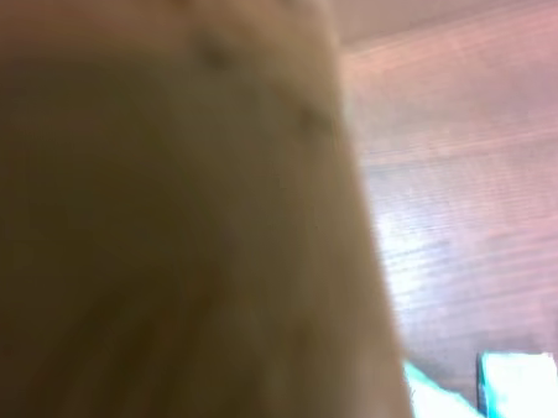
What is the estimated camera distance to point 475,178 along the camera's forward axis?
449 mm

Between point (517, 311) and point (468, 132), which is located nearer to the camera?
point (517, 311)

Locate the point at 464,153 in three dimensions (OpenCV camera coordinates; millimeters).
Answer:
(205, -61, 462)

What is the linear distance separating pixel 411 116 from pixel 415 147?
0.040 m

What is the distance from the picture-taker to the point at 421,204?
0.448 m

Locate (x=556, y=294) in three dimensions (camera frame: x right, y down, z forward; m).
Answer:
(0.257, 0.080, 0.391)

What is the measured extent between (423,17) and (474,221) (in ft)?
0.748

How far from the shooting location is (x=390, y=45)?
1.601 ft

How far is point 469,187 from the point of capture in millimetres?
446

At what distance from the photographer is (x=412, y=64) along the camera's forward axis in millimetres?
498

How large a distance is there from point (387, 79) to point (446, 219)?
0.617 ft

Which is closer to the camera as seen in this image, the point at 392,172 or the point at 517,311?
the point at 517,311

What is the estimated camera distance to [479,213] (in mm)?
432

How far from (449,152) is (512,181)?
6.9 cm

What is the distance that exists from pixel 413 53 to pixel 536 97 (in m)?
0.143

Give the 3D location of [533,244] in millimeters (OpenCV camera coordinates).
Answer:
(249, 35, 410)

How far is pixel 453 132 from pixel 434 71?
0.273ft

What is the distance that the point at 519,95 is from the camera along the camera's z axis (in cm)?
47.5

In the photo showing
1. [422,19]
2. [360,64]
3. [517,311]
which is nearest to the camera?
[517,311]

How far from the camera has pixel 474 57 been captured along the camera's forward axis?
0.490m

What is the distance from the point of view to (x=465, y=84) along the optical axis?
487 millimetres

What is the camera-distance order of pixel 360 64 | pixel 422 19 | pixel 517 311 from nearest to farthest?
pixel 517 311 → pixel 422 19 → pixel 360 64
